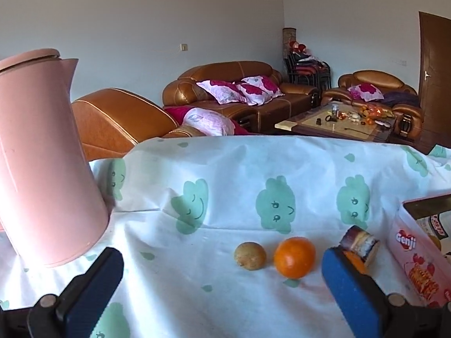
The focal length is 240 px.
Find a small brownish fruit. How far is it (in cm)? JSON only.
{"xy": [249, 255], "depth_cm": 19.2}
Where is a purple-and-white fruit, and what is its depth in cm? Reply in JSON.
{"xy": [362, 241], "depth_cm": 17.5}
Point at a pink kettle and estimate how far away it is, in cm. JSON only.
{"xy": [28, 155], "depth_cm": 16.9}
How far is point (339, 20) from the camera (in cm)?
317.0
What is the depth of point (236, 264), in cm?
20.8
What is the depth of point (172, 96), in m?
2.377
